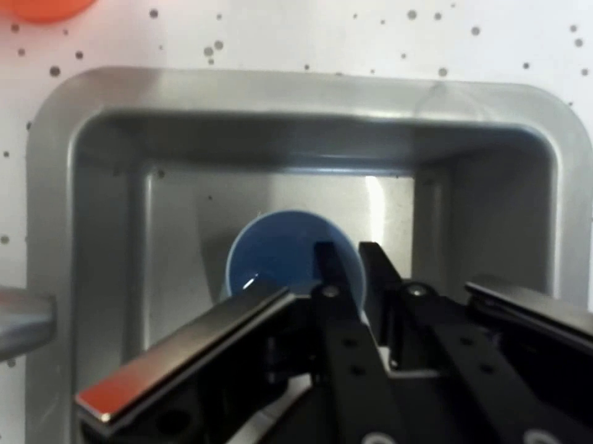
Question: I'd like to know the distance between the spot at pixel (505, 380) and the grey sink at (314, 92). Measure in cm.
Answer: about 10.7cm

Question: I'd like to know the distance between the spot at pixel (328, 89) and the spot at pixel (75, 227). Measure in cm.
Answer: about 9.9cm

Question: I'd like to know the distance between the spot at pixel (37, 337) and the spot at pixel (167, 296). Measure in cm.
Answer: about 10.6cm

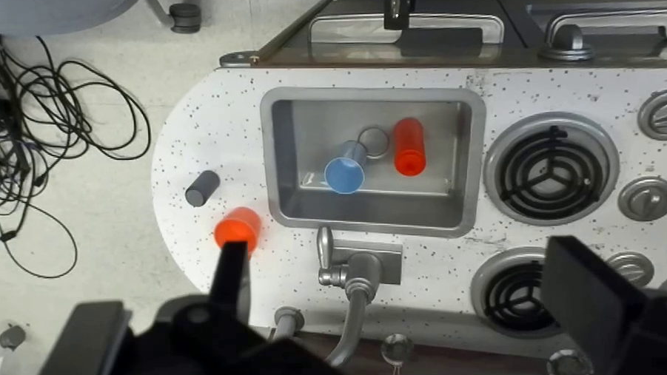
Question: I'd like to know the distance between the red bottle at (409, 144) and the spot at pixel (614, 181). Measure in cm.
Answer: about 21.0cm

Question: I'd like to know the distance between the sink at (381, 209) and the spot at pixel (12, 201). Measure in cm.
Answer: about 125.6cm

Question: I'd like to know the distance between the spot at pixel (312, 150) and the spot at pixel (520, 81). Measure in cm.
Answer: about 27.3cm

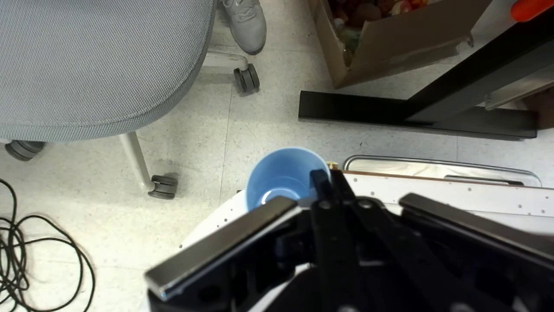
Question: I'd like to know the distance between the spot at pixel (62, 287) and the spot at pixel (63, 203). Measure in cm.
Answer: about 19.9cm

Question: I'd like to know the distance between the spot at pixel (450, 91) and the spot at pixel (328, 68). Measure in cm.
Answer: about 34.0cm

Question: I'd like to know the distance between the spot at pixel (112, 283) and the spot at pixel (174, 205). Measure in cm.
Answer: about 23.0cm

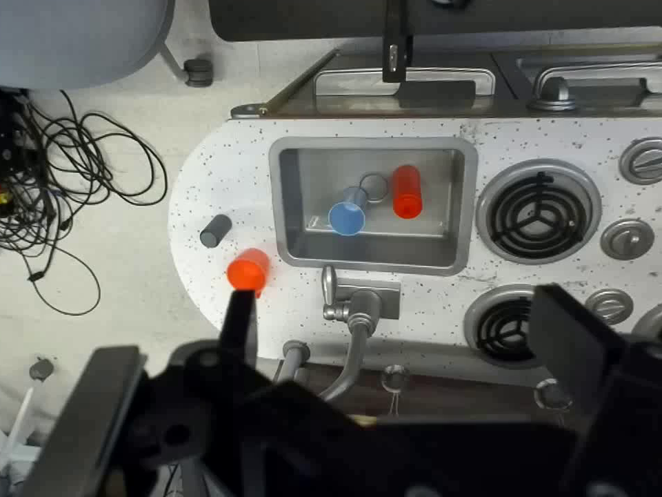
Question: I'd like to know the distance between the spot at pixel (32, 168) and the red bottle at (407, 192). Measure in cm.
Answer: about 120.3cm

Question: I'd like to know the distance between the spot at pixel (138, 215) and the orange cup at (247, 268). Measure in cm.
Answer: about 81.1cm

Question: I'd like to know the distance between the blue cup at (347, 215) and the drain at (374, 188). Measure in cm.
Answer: about 6.7cm

